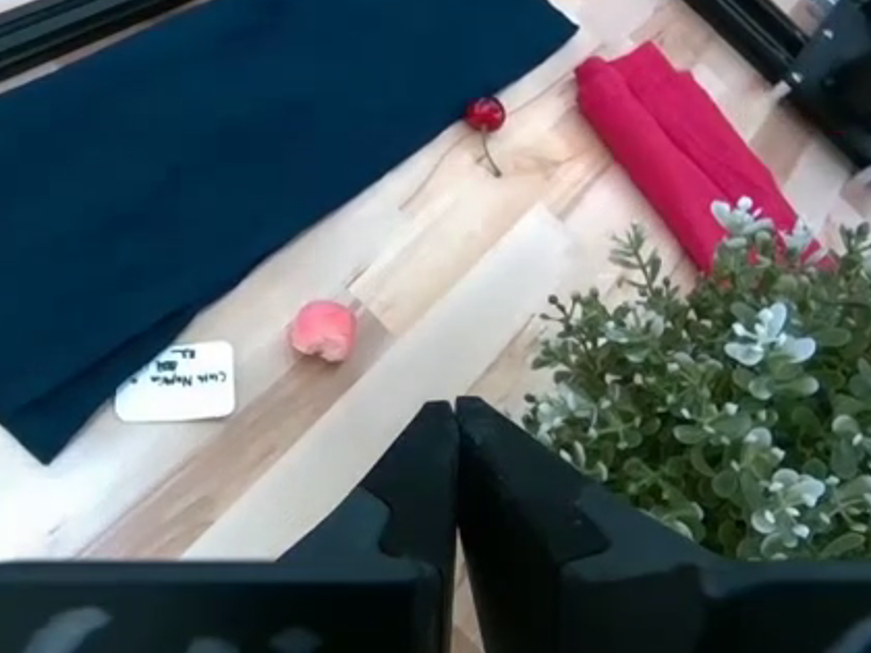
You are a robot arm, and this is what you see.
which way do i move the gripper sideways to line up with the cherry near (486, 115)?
right
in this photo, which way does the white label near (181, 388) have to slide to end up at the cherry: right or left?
right
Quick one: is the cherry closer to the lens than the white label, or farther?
farther
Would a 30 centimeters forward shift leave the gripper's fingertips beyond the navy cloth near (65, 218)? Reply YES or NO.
YES
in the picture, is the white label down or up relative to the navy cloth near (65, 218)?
down
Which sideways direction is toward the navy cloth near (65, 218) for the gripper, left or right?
left
